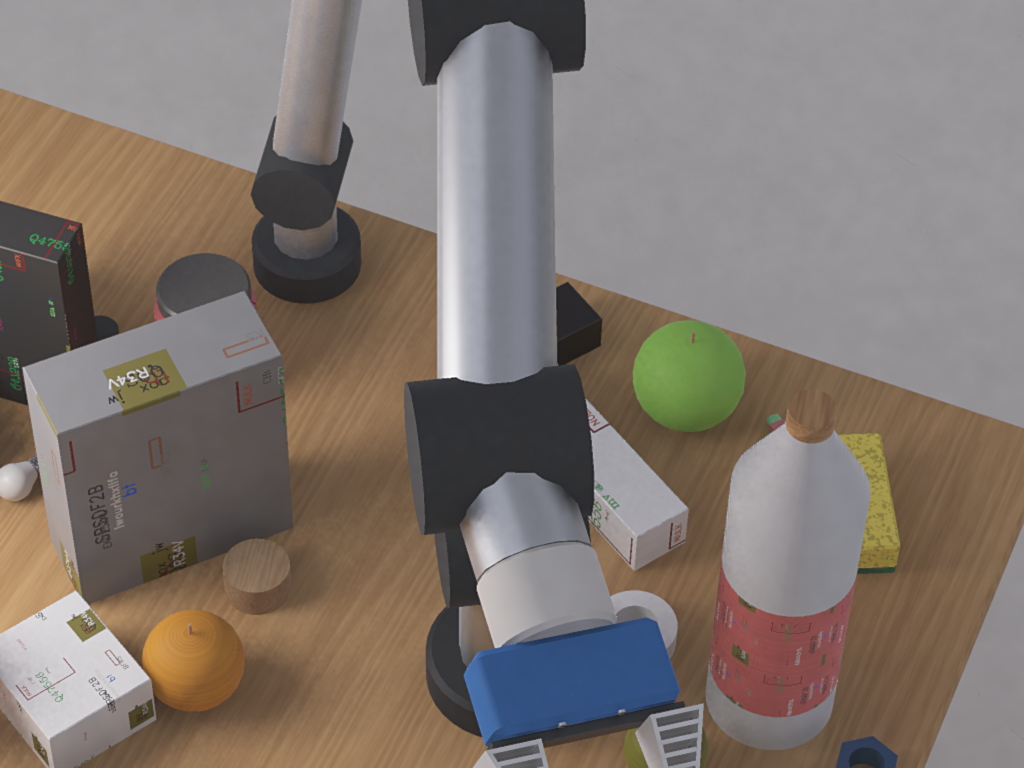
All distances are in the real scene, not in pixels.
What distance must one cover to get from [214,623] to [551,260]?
479mm

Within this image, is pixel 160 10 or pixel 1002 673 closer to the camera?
pixel 1002 673

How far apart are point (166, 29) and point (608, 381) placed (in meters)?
1.54

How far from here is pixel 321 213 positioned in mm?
2203

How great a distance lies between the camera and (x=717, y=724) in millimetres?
2037

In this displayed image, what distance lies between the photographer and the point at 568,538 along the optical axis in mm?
1583

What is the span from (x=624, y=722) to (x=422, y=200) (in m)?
1.92

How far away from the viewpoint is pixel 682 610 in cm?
209.9

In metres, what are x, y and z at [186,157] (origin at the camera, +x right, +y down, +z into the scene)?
(-0.259, -0.181, 2.377)

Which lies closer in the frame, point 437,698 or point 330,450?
point 437,698

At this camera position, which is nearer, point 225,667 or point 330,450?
point 225,667

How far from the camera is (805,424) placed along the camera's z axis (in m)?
1.81

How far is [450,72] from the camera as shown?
1685 mm

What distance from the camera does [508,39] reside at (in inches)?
66.08

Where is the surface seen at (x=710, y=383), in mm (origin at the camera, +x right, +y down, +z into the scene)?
(143, 0, 2151)

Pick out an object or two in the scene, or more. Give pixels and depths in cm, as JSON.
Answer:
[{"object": "box", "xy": [162, 445], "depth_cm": 200.4}, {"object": "bottle", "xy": [787, 579], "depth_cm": 187.7}]

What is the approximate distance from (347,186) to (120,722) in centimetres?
152.7

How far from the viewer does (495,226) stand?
1.64 m
